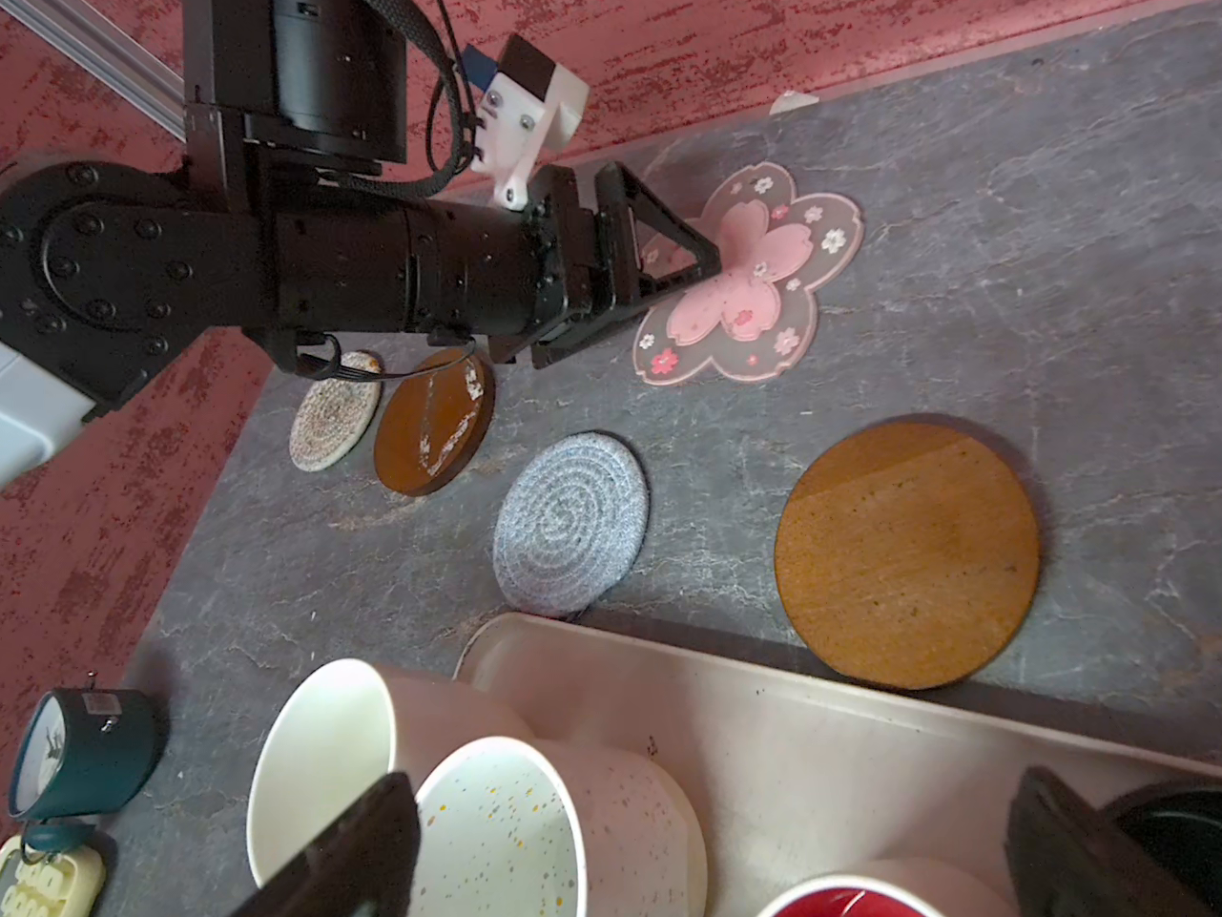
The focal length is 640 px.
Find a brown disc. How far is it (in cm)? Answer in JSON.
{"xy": [907, 556], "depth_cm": 27.0}
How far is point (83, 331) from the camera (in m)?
0.20
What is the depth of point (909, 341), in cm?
32.1
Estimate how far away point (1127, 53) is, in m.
0.32
